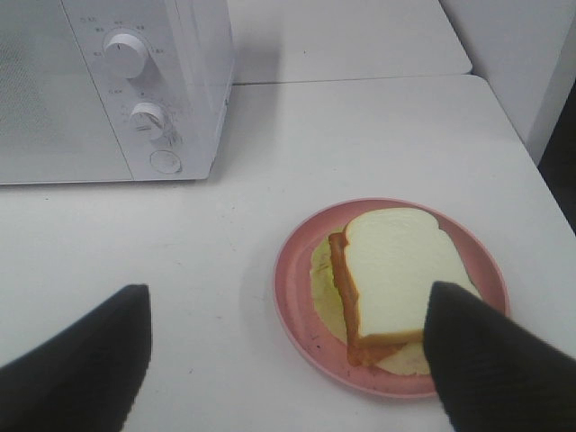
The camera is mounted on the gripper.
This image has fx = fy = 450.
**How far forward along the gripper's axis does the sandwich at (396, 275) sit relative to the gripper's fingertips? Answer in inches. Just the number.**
9.3

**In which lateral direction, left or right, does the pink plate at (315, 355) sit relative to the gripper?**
right

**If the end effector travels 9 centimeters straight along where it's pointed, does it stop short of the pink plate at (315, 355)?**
Yes

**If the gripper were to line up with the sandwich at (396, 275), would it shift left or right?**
right

